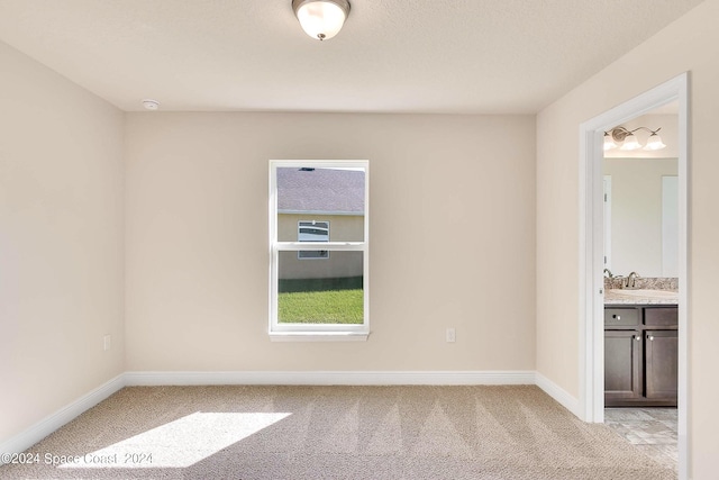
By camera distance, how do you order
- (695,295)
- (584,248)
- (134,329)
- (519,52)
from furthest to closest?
(134,329)
(584,248)
(519,52)
(695,295)

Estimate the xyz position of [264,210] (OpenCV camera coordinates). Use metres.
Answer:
(-0.85, -0.26, 3.44)

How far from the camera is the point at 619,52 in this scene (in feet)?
7.55

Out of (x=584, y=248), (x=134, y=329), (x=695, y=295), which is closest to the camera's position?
(x=695, y=295)

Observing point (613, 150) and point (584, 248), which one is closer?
point (584, 248)

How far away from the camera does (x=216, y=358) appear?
135 inches

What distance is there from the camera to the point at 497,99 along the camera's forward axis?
3.07 m

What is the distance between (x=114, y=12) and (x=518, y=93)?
8.75 feet

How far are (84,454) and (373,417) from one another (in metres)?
1.83

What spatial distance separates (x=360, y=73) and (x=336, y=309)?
2.06 meters

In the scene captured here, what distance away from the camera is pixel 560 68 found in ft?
8.26

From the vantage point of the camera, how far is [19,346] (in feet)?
7.61

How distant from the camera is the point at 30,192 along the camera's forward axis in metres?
2.40

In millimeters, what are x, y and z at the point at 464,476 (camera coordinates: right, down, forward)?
(582, 1306, 2119)

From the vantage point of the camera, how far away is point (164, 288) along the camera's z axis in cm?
342

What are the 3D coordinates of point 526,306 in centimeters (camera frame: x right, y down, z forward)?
(152, 60, 349)

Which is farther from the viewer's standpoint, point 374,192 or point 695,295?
point 374,192

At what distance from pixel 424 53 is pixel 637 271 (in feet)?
9.57

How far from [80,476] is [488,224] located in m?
3.36

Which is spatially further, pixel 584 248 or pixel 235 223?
pixel 235 223

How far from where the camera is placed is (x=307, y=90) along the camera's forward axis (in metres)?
2.88

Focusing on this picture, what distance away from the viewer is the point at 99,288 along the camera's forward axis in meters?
3.06

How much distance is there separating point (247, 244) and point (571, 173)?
8.95ft
